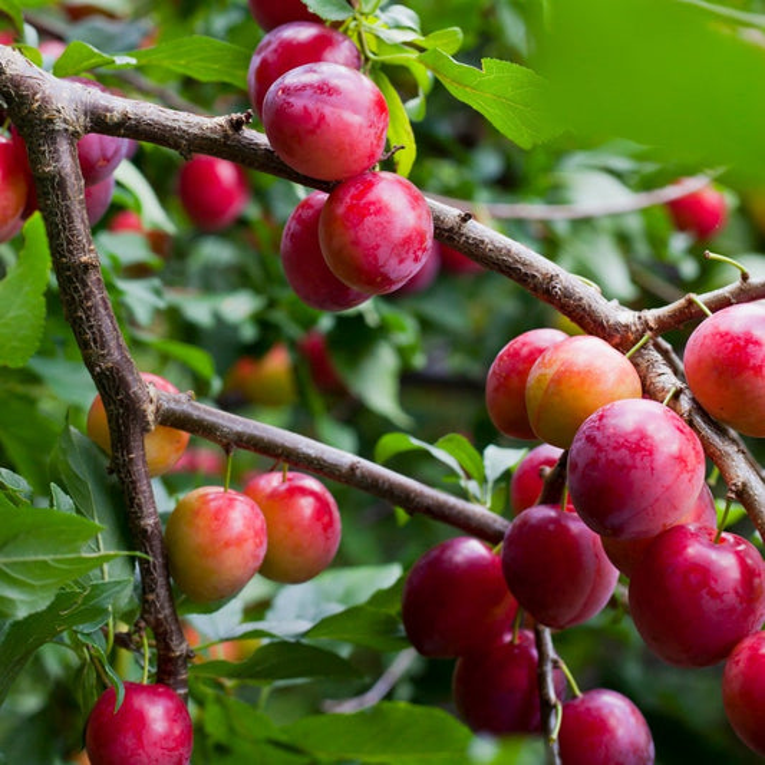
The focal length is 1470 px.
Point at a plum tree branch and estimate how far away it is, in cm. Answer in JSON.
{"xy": [327, 464], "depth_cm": 47.8}
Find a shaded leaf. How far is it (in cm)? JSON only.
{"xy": [498, 95], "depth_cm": 45.9}
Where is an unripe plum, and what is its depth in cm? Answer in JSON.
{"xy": [635, 468], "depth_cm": 39.7}
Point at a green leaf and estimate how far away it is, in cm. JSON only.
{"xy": [282, 665], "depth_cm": 51.3}
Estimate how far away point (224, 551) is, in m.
0.453
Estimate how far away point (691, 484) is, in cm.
40.5
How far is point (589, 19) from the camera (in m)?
0.232
